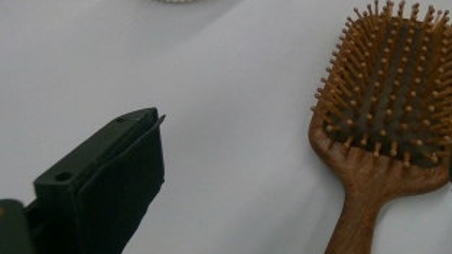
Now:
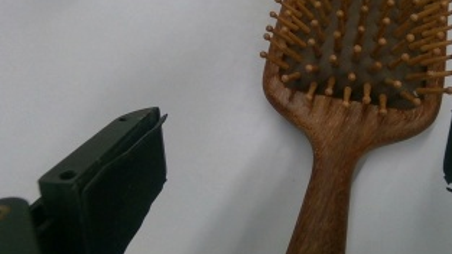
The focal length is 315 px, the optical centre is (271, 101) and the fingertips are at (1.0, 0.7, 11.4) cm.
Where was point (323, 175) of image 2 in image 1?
[352, 211]
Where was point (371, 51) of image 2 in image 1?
[399, 116]
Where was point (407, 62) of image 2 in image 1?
[429, 129]
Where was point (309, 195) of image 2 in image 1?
[339, 227]
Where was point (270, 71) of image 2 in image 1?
[316, 123]
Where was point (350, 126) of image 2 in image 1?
[377, 174]
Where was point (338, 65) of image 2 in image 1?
[372, 124]
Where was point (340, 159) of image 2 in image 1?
[367, 200]
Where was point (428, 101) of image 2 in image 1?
[445, 163]
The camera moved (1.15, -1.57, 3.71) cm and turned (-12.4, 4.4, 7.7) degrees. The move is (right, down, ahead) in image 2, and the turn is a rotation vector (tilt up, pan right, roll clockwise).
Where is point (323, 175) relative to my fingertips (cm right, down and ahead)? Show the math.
In image 1: (352, 211)
Lens distortion: small
Corrected for the turn = (352, 211) rotated by (12.4, -4.4, -7.7) degrees = (332, 128)
Parallax in y = 128 - 175 = -47 px
Pixels from centre = 128 - 101 = 27 px
Depth = (focal length × move down - pixels from centre × move ahead) / parallax = (315 × (-1.57) - 27 × 3.71) / (-47) = (-494.55 - 100.17) / (-47) = -594.72 / (-47) = 12.7 cm
Right of the camera = (x - centre x) × depth / focal length = (323 - 271) × 12.7 / 315 = 2.1 cm
Down from the camera = (y - centre y) × depth / focal length = (175 - 101) × 12.7 / 315 = 3.0 cm
Offset = (right, down, depth) - fingertips = (2.1, 3.0, 12.7) - (1.0, 0.7, 11.4) = (1.1, 2.3, 1.3) cm
Between the fingers? no
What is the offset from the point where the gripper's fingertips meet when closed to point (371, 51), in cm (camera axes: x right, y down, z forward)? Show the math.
In image 1: (399, 116)
Lens distortion: small, but there's too little parallax to triangulate reliably
Estimated depth ≈ 13.8 cm
Right of the camera = (x - centre x) × depth / focal length = (371 - 271) × 13.8 / 315 = 4.4 cm
Down from the camera = (y - centre y) × depth / focal length = (51 - 101) × 13.8 / 315 = -2.2 cm
Offset = (right, down, depth) - fingertips = (4.4, -2.2, 13.8) - (1.0, 0.7, 11.4) = (3.4, -2.9, 2.4) cm
Between the fingers? no
